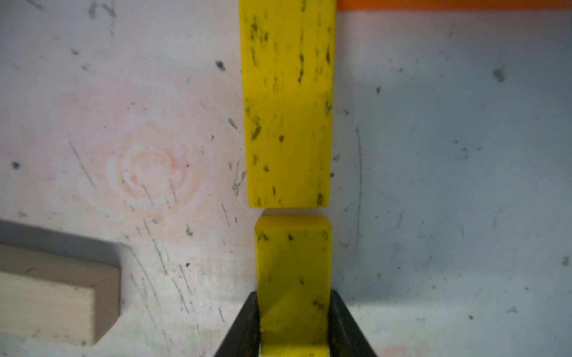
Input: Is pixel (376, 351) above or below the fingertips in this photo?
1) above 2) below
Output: 2)
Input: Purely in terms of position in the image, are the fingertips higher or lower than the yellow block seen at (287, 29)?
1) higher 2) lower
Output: 2)
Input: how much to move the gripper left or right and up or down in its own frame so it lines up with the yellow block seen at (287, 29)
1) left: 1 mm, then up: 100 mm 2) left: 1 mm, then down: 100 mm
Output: 1)
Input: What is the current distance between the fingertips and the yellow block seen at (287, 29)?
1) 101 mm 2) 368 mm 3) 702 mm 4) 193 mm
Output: 1)
